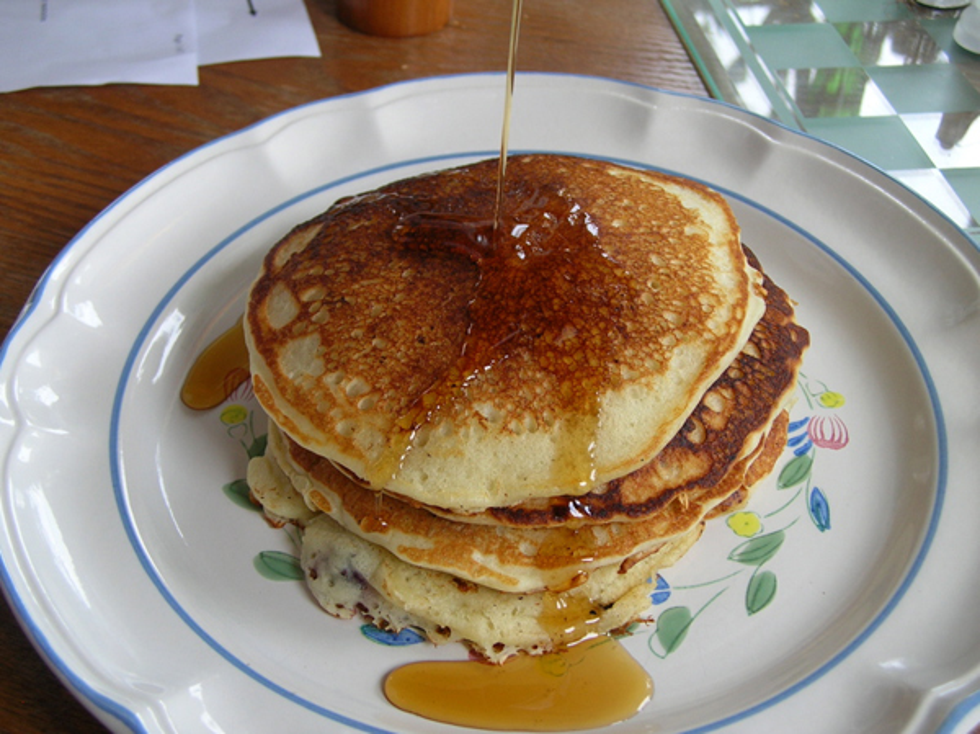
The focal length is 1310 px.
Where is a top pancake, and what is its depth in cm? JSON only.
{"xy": [500, 327], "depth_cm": 31.2}
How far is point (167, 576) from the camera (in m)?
0.314
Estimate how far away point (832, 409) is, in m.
0.359
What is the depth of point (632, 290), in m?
0.322
